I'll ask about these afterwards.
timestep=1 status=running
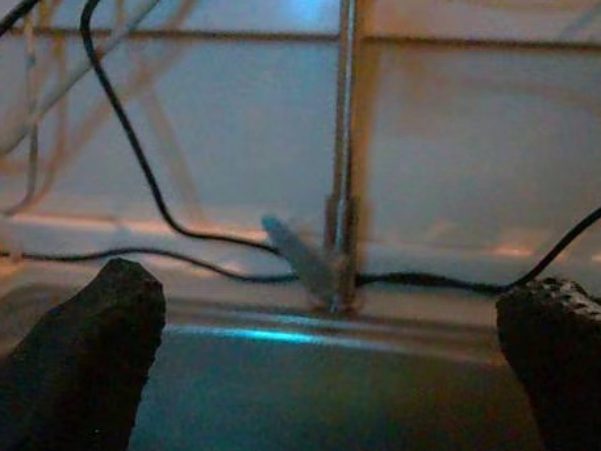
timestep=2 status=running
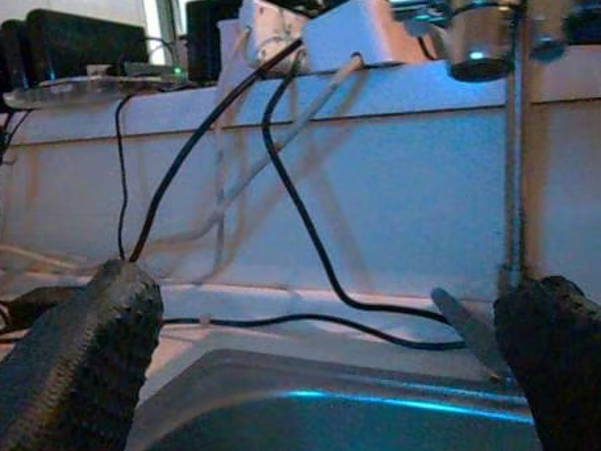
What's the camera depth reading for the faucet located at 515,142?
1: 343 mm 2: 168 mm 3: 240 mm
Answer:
1
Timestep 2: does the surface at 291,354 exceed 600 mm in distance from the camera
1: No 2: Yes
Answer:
1
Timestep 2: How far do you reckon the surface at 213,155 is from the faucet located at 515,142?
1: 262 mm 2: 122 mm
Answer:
1
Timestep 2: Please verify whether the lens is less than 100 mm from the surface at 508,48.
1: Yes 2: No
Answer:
2
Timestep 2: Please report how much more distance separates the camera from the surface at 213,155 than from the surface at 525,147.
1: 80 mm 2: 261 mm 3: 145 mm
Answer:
3
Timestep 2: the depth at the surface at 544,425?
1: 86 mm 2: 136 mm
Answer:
1
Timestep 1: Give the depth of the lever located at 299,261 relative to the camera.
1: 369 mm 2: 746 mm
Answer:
1
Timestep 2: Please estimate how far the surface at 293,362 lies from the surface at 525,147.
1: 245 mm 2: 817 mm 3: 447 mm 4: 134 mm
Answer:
1
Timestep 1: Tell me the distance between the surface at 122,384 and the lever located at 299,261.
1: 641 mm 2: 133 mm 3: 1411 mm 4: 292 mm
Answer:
4
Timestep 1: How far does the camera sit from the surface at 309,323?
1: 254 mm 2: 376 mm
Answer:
2
